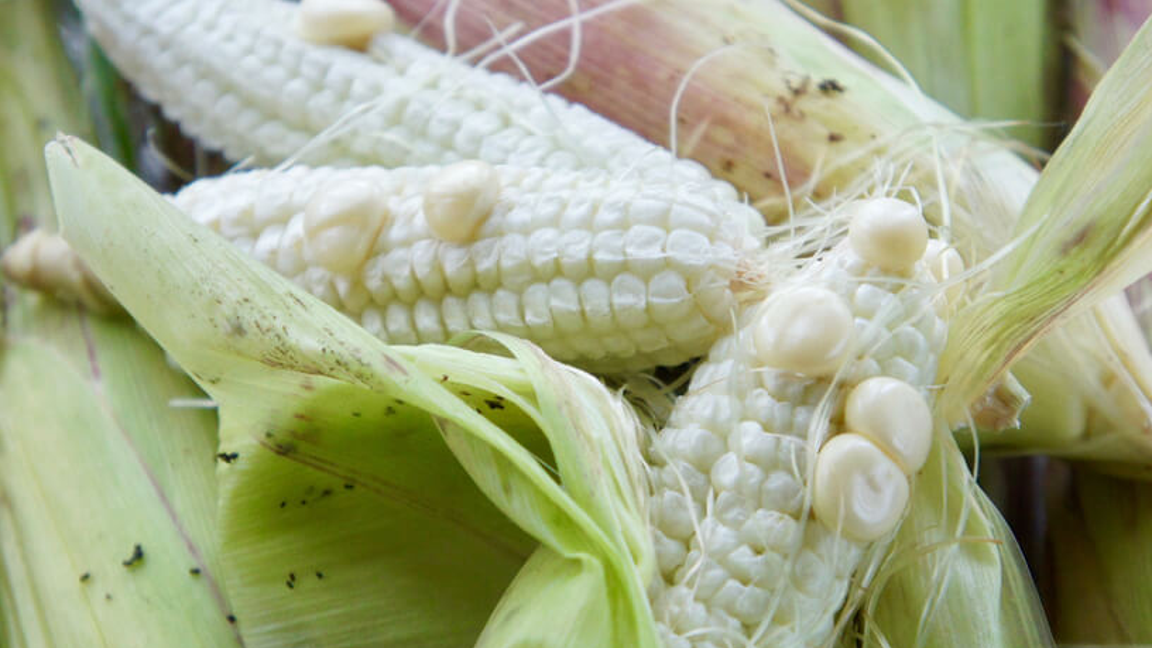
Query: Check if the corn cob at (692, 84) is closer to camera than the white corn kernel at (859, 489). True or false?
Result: False.
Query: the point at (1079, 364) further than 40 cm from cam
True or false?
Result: False.
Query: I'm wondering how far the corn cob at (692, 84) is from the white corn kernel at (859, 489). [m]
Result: ~0.115 m.
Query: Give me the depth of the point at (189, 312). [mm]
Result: ~259 mm.
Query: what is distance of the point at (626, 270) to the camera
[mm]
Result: ~271 mm.
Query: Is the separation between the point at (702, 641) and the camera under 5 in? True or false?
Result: False.
